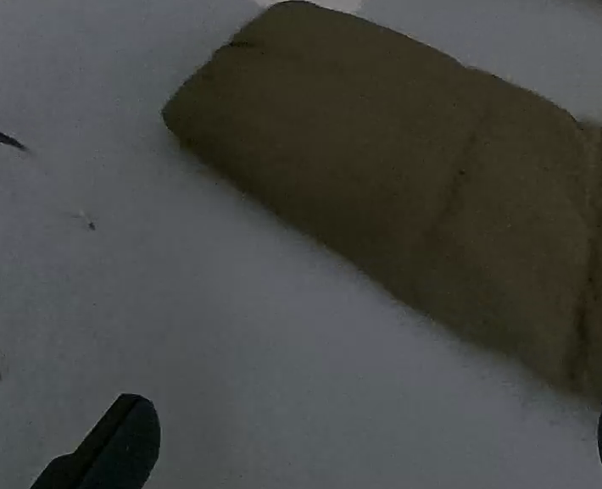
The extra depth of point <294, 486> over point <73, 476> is 10.2 centimetres.
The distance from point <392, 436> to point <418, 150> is 13.4 centimetres.
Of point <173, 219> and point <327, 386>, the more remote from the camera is point <173, 219>.
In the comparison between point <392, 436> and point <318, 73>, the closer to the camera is point <392, 436>.
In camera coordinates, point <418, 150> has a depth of 24.5 centimetres.
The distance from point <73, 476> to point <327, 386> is 13.5 centimetres.
